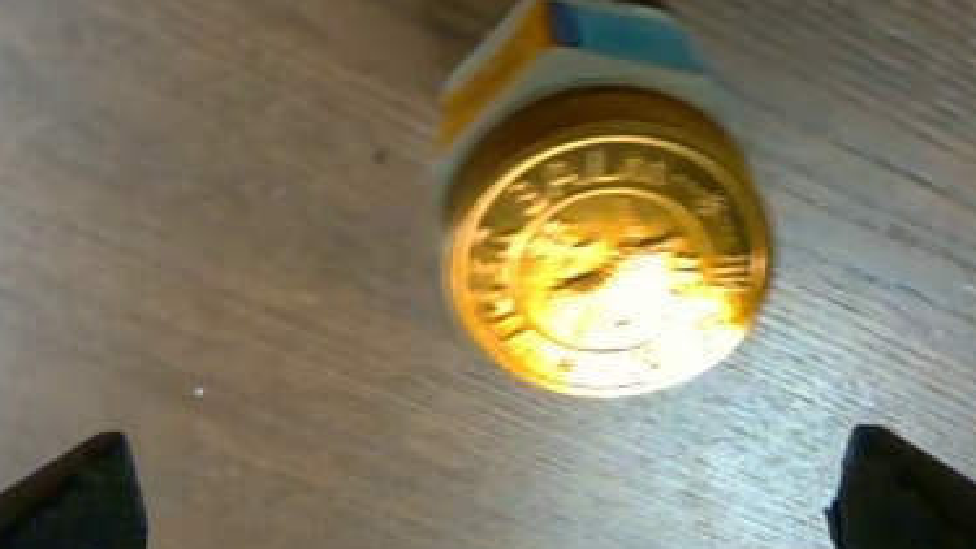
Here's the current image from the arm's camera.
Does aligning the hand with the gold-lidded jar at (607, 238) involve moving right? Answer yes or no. Yes.
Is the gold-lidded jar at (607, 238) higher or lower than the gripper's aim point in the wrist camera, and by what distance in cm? 2.5 centimetres up in the wrist view.
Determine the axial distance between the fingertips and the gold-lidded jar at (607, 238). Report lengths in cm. That'd be 1.0 centimetres.
